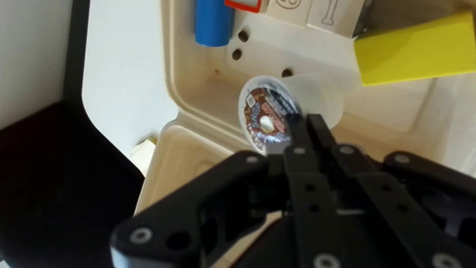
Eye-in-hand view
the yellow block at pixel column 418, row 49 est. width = 3 centimetres
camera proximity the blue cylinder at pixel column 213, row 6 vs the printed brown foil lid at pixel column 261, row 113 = The printed brown foil lid
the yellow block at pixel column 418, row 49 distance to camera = 19 centimetres
